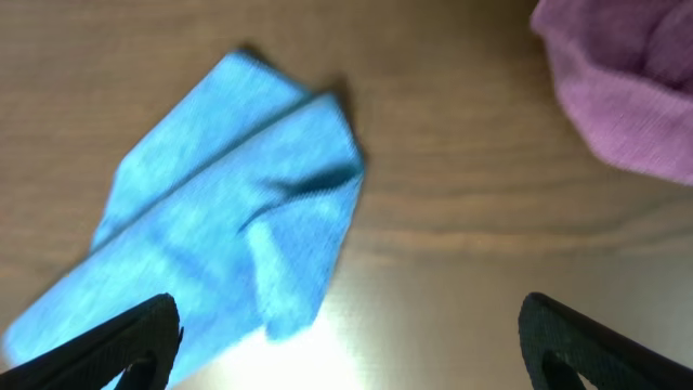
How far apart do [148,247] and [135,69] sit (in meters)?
0.126

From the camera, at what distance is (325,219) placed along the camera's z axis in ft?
0.798

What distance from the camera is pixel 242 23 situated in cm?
23.4

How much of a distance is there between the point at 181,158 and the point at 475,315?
239mm

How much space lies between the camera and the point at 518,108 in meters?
0.232

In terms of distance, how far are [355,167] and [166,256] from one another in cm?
15.4

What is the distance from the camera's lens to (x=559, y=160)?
0.235 metres

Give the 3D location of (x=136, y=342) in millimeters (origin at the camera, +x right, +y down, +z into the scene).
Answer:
(-46, 33, 77)

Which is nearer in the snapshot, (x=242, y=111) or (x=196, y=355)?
(x=242, y=111)

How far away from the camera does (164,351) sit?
8.8 cm

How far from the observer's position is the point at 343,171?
0.791ft

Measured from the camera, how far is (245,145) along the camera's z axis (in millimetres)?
241

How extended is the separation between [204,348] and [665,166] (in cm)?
32.9

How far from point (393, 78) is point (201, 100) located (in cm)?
13.2

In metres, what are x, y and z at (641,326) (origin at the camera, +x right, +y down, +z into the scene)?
(0.212, 0.095, 0.247)

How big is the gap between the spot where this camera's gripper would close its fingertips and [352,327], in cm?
17.6

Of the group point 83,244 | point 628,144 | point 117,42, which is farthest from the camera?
point 83,244

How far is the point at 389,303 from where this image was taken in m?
0.255

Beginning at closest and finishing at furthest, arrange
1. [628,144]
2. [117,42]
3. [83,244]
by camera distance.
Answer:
1. [628,144]
2. [117,42]
3. [83,244]

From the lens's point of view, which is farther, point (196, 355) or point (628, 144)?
point (196, 355)

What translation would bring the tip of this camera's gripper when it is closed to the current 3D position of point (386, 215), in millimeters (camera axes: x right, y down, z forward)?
(30, -20, 151)

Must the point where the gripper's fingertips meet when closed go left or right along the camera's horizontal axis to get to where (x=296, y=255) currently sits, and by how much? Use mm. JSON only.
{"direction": "left", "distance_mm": 32}

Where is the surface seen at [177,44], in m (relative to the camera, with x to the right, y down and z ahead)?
(-0.113, -0.101, 0.238)

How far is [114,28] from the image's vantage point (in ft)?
0.781

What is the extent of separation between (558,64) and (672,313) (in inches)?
7.70

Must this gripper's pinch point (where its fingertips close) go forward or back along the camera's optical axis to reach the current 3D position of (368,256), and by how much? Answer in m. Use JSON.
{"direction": "forward", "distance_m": 0.156}
